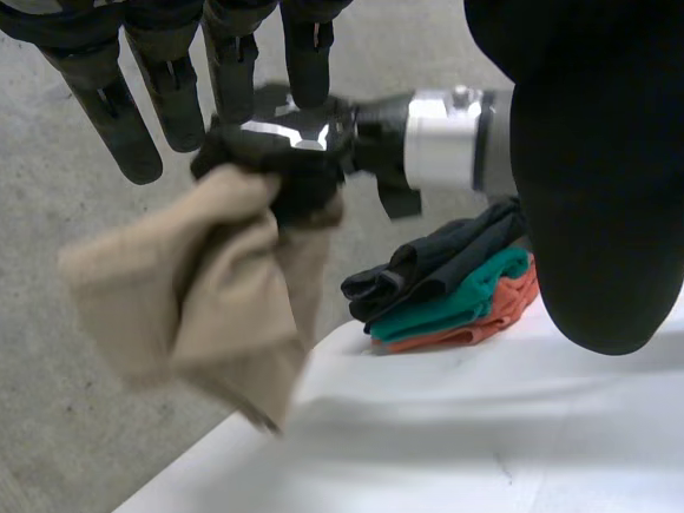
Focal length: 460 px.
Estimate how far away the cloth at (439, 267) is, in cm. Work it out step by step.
Actual size ~ 7.9 cm
Opposite edges: (425, 237), (451, 291)
Size in the image = sqrt((451 - 425)**2 + (291 - 237)**2) = 60 px
Depth = focal length * actual size / size in the image = 460 * 7.9 / 60 = 60.6 cm
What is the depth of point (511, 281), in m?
0.62
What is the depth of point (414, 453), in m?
0.45
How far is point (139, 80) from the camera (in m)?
0.78
